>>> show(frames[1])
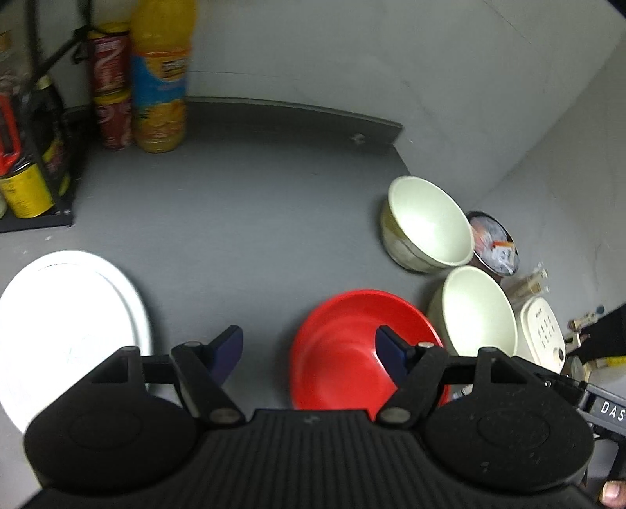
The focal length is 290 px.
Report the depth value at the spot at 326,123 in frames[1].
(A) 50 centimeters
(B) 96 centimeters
A
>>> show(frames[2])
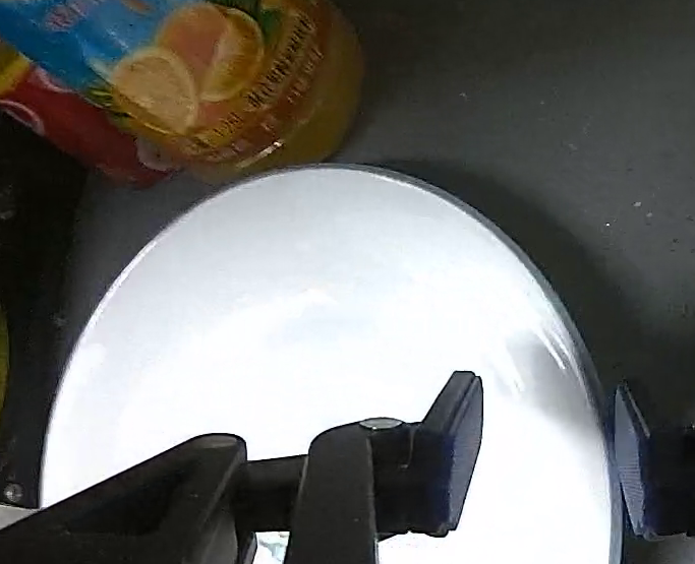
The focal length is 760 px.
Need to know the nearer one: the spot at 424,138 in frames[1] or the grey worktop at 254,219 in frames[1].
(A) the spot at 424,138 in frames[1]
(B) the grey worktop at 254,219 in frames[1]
B
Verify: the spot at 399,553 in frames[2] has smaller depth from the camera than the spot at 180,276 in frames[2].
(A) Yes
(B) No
A
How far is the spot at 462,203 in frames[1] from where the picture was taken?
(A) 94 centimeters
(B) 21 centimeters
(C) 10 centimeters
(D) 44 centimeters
A
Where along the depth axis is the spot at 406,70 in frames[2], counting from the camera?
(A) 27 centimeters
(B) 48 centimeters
A
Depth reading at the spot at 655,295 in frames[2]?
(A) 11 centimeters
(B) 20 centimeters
B
